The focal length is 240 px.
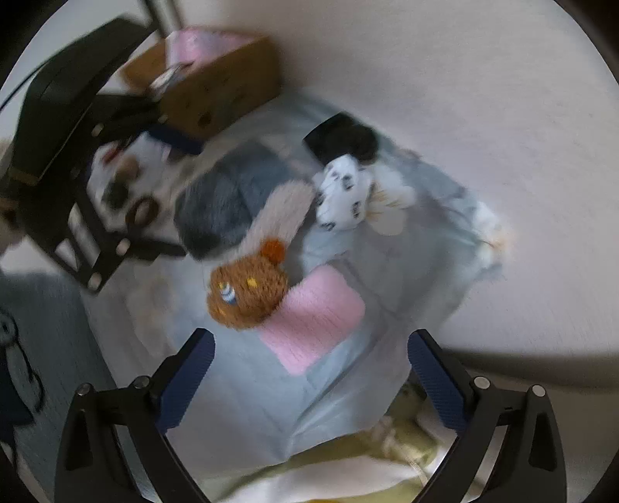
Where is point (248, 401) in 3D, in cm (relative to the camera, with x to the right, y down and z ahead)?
(-4.9, 11.7, 16.8)

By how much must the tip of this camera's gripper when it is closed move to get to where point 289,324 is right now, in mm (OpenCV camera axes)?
(-14, 8, 29)

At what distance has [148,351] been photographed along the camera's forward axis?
18.3 centimetres

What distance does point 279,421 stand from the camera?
0.161 meters

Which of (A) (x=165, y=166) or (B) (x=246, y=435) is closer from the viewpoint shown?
(B) (x=246, y=435)

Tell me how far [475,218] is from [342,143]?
137mm

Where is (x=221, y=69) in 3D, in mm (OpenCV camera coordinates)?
(-93, -202, 180)

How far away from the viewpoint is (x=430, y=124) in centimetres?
15.9

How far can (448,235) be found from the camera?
18.6cm

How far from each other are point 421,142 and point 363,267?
0.128 meters

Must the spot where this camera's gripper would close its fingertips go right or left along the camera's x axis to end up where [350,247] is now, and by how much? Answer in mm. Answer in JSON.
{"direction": "right", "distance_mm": 36}

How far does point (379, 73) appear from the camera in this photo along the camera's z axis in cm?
15.5

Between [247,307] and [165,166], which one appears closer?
[247,307]

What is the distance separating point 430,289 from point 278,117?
258mm

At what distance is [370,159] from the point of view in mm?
211

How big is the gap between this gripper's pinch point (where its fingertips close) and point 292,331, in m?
0.033

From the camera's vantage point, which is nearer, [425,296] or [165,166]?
[425,296]

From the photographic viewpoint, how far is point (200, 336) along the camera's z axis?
0.296 ft

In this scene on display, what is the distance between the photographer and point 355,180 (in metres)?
0.195

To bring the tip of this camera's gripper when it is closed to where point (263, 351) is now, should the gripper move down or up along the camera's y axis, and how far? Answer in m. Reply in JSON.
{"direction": "down", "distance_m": 0.041}

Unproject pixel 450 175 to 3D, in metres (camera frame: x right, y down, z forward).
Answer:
(0.127, -0.075, 0.176)

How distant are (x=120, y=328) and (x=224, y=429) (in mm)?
151

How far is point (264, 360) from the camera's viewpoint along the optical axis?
0.182 meters

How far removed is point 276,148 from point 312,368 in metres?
0.223

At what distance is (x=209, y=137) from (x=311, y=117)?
0.129 meters
